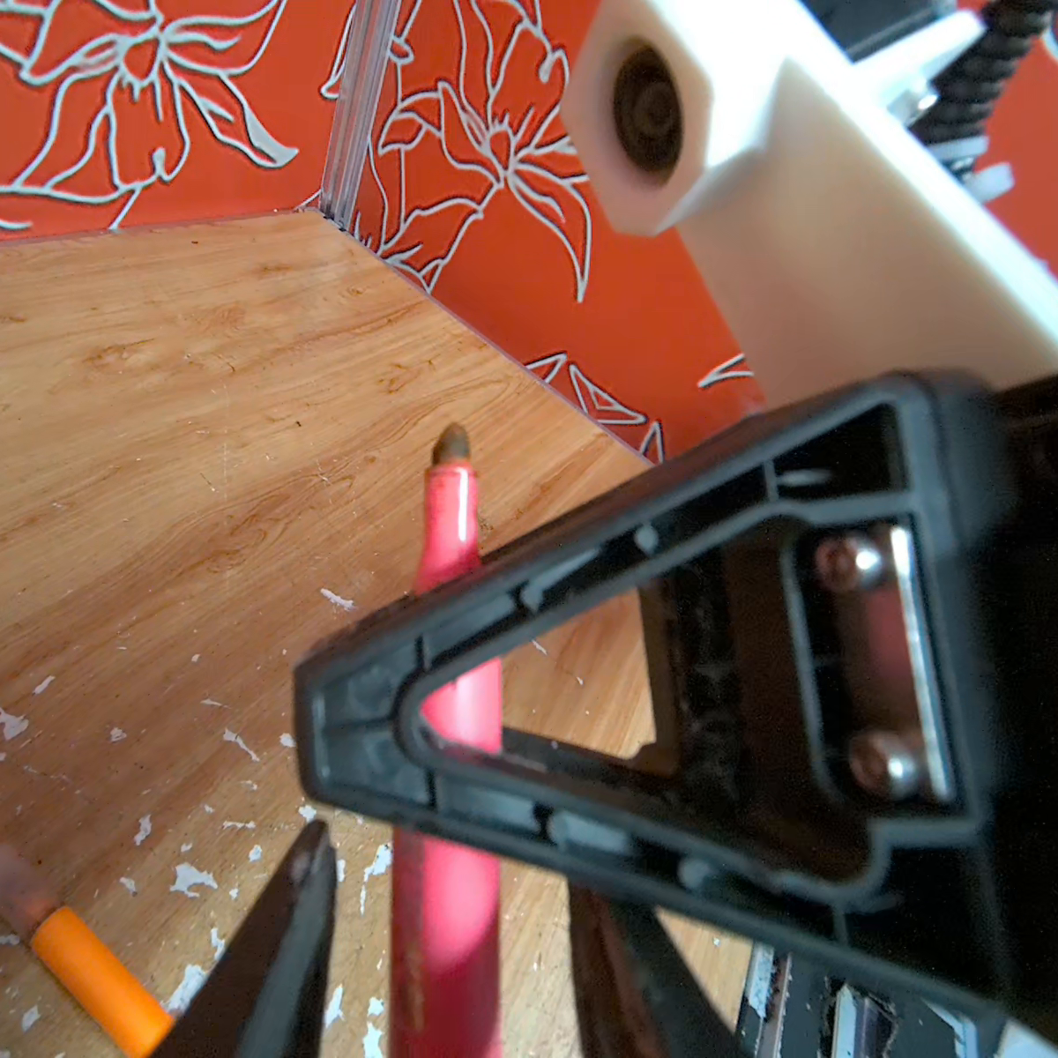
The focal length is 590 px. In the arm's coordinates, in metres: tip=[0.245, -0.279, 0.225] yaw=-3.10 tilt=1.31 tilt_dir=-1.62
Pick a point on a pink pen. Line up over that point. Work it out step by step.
Pink pen: at (444, 915)
Spot straight below the gripper: (439, 853)
Gap right in the image ~ -0.002 m
Gap up in the image ~ -0.010 m
Image right, in the arm's axes = (cos(yaw), sin(yaw)) = (cos(-3.10), sin(-3.10)) = (-0.999, -0.042)
Image up, in the arm's axes = (-sin(yaw), cos(yaw)) = (0.042, -0.999)
Move = gap right * image right + gap up * image up = -0.002 * (-0.999, -0.042) + (-0.010) * (0.042, -0.999) = (0.002, 0.010) m
New position = tip + move = (0.245, -0.279) + (0.002, 0.010) = (0.247, -0.269) m
Length of the move = sqrt(0.002**2 + 0.010**2) = 0.010 m
Lined up already (within 0.02 m)? 0.010 < 0.02, so yes
